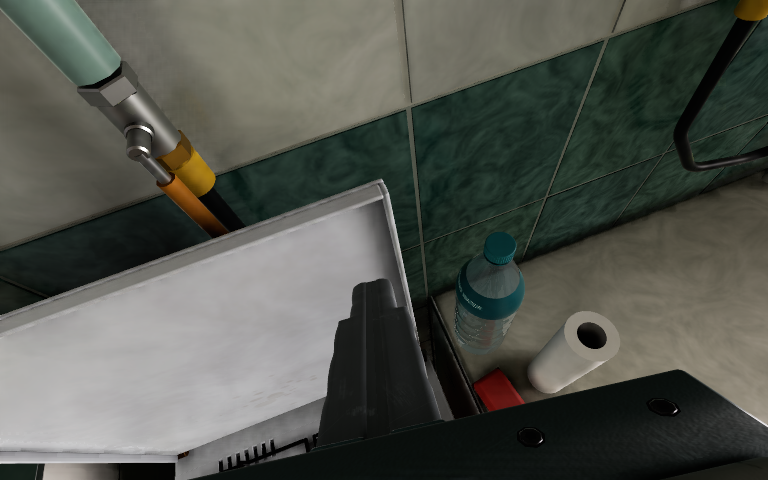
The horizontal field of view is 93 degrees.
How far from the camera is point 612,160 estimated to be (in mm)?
551

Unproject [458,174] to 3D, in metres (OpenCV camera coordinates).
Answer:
(0.093, -0.082, 0.454)

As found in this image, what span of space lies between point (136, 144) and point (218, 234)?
0.299ft

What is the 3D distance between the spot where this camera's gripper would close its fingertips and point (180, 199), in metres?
0.152

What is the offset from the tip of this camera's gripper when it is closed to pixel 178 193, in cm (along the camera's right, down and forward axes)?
(-13.2, -6.5, 3.7)

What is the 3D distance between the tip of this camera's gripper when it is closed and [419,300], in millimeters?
553

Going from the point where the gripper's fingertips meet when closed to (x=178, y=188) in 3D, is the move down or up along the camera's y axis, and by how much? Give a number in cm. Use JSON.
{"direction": "up", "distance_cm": 6.8}

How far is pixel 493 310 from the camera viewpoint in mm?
467

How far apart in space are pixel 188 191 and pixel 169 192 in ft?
0.042

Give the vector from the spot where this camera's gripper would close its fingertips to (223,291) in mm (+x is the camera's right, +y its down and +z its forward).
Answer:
(-123, 7, 84)

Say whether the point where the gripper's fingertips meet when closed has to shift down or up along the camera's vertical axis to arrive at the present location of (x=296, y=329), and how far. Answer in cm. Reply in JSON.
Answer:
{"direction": "down", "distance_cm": 6.2}

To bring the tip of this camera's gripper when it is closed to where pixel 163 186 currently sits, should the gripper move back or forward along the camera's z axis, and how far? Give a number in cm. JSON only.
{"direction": "forward", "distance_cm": 2.9}

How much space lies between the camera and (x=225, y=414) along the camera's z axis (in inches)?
21.68

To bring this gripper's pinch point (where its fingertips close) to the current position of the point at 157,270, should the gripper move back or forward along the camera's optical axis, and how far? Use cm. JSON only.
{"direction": "forward", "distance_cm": 3.0}

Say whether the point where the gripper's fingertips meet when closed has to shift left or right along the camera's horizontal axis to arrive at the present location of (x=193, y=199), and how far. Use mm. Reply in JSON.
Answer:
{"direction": "left", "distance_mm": 129}

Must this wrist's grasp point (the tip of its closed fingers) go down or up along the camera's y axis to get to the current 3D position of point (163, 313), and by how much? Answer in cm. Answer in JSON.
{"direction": "down", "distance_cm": 2.4}

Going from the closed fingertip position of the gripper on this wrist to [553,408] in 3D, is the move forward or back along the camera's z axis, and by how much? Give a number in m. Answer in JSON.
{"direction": "back", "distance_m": 0.136}

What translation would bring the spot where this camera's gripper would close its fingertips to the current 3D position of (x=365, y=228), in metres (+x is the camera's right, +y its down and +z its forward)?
(-0.010, -0.043, 0.079)

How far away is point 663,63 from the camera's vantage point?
415 millimetres
